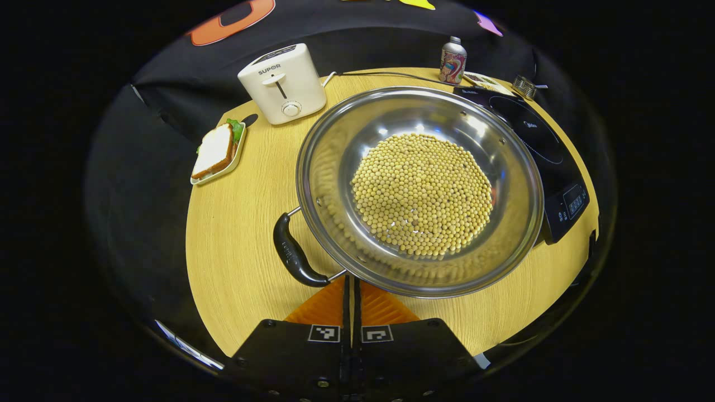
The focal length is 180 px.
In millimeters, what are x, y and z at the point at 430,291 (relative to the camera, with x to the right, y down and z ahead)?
(55, 76, 112)

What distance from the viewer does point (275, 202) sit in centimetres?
24.0

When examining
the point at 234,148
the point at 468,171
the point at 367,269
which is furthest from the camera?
the point at 234,148

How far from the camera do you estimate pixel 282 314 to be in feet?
0.57

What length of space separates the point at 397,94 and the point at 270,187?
24.1cm

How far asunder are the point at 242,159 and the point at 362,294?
13.02 inches

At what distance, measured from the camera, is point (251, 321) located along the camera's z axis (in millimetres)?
168

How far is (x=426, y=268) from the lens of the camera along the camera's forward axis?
15.4 cm

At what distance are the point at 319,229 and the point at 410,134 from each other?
19.9cm

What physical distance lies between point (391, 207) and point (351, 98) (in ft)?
0.54

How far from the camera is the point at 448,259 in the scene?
0.17 m

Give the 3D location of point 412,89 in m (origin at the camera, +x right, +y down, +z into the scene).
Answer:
(0.076, -0.178, 0.190)

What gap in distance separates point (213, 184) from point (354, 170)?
0.29m

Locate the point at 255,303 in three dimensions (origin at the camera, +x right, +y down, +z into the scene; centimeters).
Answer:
(-14.0, 15.7, 18.1)

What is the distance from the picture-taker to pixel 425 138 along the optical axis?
231 millimetres

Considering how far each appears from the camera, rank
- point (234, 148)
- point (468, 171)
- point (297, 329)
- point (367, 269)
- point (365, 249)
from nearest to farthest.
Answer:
point (297, 329) < point (367, 269) < point (365, 249) < point (468, 171) < point (234, 148)

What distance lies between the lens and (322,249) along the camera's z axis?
0.20 metres

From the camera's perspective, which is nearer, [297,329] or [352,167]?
[297,329]

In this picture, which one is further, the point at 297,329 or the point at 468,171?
the point at 468,171

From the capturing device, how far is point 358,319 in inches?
3.21

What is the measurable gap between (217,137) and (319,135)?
10.86 inches

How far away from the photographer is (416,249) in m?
0.18

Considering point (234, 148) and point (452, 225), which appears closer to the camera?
point (452, 225)
